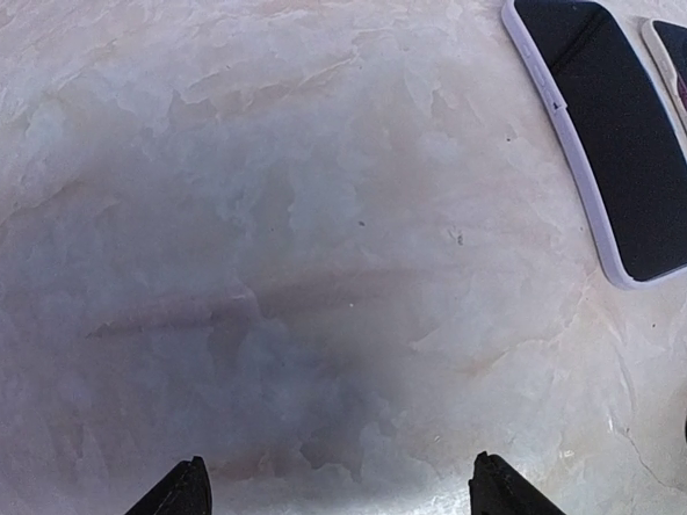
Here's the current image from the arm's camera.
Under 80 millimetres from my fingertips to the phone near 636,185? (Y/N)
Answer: N.
